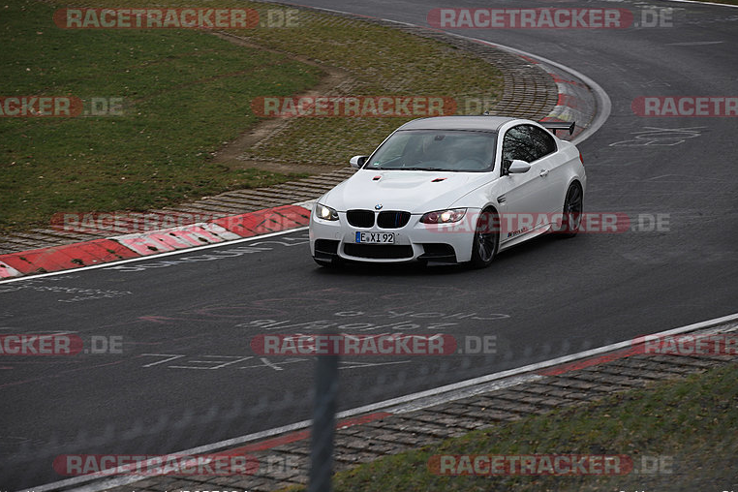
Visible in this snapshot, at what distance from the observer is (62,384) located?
54.1 feet

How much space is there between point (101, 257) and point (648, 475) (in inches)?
594

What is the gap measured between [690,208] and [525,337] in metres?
10.4

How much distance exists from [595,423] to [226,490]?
257 cm

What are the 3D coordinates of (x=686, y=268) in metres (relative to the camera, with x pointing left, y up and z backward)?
(-3.37, -0.24, -22.72)

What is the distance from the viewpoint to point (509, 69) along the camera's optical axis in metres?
47.9

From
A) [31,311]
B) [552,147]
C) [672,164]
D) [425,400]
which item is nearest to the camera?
[425,400]

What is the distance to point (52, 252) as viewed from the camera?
84.8 ft

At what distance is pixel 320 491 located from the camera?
286 inches

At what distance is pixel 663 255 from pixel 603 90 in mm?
21565

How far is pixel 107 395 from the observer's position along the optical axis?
16.0 m

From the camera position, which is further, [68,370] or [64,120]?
[64,120]

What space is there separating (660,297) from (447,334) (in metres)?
2.91

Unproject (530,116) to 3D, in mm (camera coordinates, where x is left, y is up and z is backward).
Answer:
(-2930, 2350, -38837)

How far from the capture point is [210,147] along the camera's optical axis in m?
36.9

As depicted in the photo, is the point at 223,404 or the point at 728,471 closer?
the point at 728,471

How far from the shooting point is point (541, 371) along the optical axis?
1648 centimetres

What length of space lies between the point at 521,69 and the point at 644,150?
41.8ft

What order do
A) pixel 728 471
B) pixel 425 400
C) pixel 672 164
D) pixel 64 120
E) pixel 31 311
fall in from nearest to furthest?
pixel 728 471 → pixel 425 400 → pixel 31 311 → pixel 672 164 → pixel 64 120

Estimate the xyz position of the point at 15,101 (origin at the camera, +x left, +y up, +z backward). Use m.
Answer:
(6.93, 2.84, -41.99)

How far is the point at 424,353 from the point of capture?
58.0 ft

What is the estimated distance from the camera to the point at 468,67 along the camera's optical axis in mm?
48059

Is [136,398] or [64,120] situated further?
[64,120]
